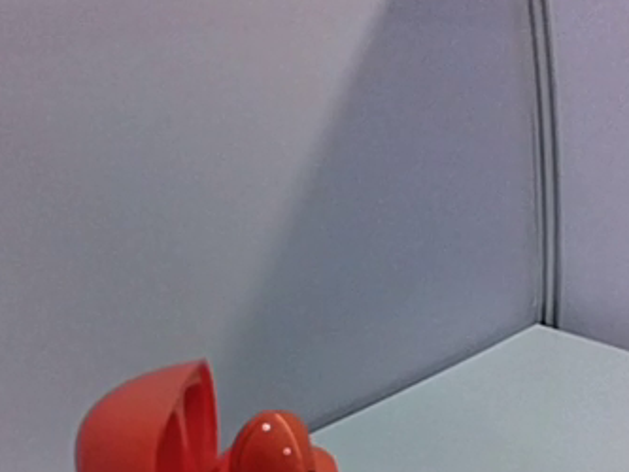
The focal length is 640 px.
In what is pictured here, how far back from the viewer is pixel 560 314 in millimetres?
1038

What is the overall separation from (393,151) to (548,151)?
333 millimetres

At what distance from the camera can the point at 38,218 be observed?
54.1 cm

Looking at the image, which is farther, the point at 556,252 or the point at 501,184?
the point at 556,252

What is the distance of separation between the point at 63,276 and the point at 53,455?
0.595ft

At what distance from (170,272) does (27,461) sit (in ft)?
0.780

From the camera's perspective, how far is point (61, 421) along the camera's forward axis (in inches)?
22.55

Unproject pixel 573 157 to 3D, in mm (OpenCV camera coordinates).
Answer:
(406, -129, 957)

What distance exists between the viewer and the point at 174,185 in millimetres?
620

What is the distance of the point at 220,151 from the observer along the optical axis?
2.114 ft

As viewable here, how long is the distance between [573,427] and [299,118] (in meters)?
0.476

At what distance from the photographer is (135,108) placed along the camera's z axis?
1.918ft

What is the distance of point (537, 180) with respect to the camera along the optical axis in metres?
0.988

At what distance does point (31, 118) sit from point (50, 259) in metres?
0.130

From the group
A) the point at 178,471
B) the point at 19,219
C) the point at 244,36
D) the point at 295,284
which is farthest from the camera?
the point at 295,284

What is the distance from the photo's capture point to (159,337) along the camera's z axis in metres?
0.628

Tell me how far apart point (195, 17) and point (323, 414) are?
48.7 cm

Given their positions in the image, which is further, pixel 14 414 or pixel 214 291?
pixel 214 291

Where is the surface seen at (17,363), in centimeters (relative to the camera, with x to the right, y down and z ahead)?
(-27.4, 11.4, 54.2)

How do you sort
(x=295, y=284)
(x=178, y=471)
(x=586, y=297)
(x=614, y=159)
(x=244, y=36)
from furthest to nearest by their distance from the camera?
(x=586, y=297)
(x=614, y=159)
(x=295, y=284)
(x=244, y=36)
(x=178, y=471)

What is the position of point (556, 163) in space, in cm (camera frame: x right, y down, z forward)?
(38.6, -12.2, 98.2)

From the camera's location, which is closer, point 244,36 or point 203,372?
point 203,372

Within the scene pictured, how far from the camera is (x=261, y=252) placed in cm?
69.0
